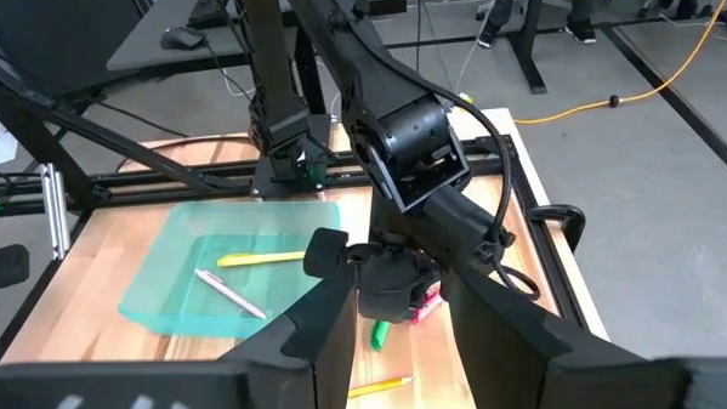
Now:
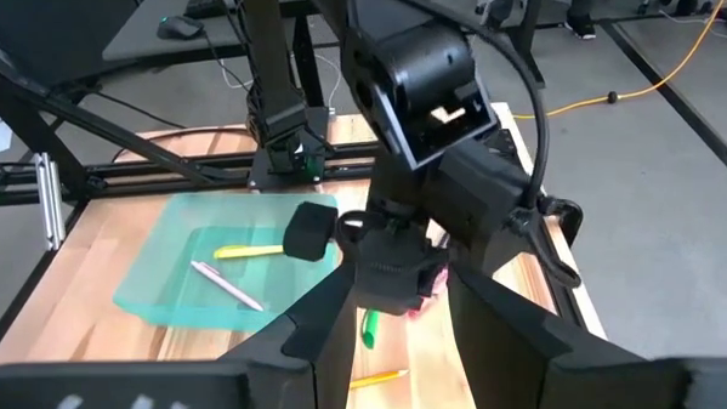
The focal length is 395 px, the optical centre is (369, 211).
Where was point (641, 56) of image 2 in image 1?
[642, 59]
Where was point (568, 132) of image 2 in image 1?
[570, 137]
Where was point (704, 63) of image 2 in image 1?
[705, 66]
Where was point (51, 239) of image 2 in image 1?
[56, 249]
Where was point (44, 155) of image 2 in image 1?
[49, 166]
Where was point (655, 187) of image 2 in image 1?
[659, 190]
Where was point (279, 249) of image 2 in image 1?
[283, 257]
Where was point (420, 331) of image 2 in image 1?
[423, 339]
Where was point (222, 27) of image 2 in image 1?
[225, 36]
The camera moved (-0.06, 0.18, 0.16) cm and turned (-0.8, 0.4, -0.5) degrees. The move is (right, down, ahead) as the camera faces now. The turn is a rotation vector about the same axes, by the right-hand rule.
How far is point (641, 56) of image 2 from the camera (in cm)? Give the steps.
In image 1: (642, 59)
Lens distortion: small
With the camera's turn undone = (642, 59) rotated by (0.8, -0.4, 0.5) degrees = (641, 56)
Disparity in x = 641 - 641 = 0 px, too small to triangulate
Depth ~ 257.2 cm
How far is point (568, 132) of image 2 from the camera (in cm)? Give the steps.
In image 1: (570, 137)
Lens distortion: small
With the camera's turn undone = (570, 137) rotated by (0.8, -0.4, 0.5) degrees = (568, 133)
Disparity in y = 133 - 132 = 1 px, too small to triangulate
Depth ~ 211.1 cm
